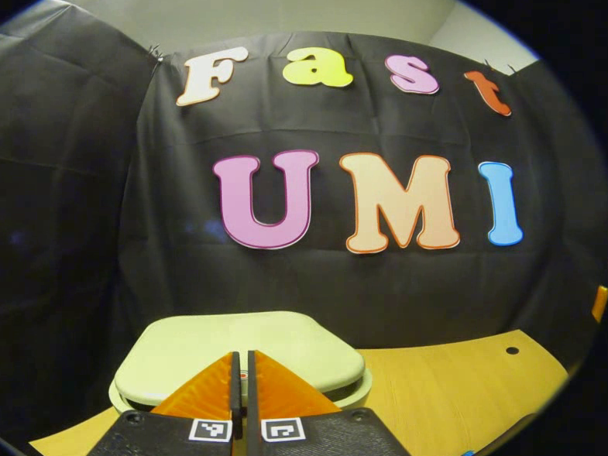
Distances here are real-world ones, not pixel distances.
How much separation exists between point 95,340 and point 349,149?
101.0cm

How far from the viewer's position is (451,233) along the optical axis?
601mm

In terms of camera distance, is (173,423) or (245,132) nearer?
(173,423)

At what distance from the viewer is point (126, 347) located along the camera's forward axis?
0.636 metres

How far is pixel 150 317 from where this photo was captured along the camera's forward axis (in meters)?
0.703

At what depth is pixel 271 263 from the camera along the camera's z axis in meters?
0.655

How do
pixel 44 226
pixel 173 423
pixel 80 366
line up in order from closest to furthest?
pixel 173 423 < pixel 44 226 < pixel 80 366

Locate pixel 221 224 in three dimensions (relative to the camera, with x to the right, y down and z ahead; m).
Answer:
(-0.230, -0.014, 0.669)

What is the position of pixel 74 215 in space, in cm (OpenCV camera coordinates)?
(-60.3, -5.1, 45.1)

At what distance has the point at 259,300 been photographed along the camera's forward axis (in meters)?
0.665

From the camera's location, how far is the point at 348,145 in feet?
2.099

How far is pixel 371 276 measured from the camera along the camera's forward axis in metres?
0.628

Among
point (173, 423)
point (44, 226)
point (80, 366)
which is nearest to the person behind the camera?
point (173, 423)

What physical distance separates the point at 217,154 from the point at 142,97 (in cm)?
47.4

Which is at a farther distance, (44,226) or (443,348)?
(443,348)

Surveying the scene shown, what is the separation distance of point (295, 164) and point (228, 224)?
0.262m

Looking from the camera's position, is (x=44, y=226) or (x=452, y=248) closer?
(x=44, y=226)

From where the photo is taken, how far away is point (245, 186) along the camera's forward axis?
0.658 meters

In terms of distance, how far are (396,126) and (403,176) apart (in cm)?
17.5

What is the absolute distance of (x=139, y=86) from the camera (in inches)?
24.97

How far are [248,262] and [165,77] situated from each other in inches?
34.89

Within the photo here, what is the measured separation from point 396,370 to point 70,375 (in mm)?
907

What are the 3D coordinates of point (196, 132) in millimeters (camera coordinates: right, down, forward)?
(-323, -356, 679)
